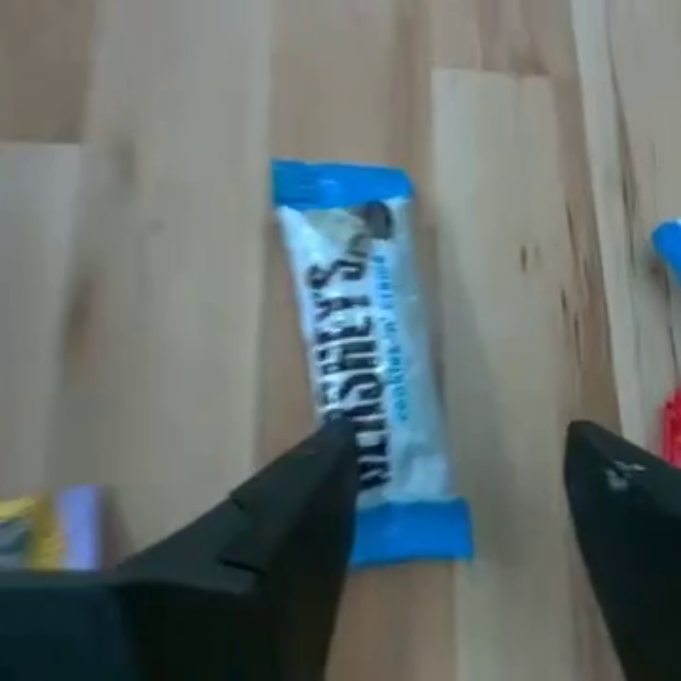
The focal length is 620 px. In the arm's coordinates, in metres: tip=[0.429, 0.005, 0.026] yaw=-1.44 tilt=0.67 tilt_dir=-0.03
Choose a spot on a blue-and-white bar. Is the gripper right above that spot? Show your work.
Blue-and-white bar: at (367, 369)
Spot straight below the gripper: (448, 466)
Error right in the picture ≈ -0.018 m
Error up in the picture ≈ 0.019 m
Picture right, in the arm's axes = (cos(yaw), sin(yaw)) = (cos(-1.44), sin(-1.44)) = (0.130, -0.991)
Picture up, in the arm's axes = (-sin(yaw), cos(yaw)) = (0.991, 0.130)
Move = error right * picture right + error up * picture up = -0.018 * (0.130, -0.991) + 0.019 * (0.991, 0.130) = (0.016, 0.020) m
New position = tip + move = (0.429, 0.005) + (0.016, 0.020) = (0.445, 0.025) m
Distance to move = sqrt(0.016^2 + 0.020^2) = 0.026 m
Lined up (within 0.02 m)? 0.026 >= 0.02, so no
